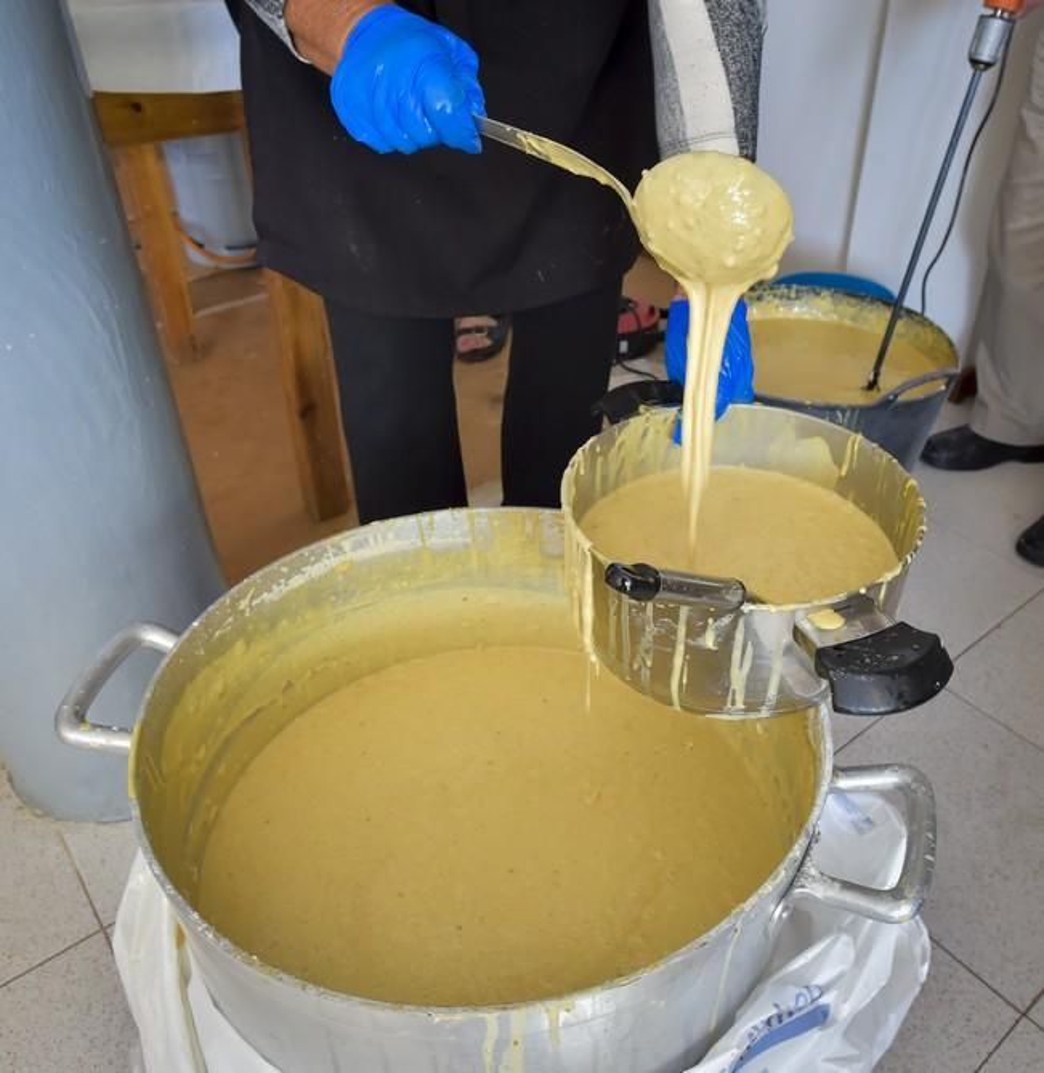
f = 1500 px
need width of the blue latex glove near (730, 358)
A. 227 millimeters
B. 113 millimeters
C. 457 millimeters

B.

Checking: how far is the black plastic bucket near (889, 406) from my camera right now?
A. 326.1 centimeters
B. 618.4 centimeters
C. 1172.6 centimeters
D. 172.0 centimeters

D.

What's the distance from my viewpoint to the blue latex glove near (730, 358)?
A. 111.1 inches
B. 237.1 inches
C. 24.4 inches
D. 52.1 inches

D.

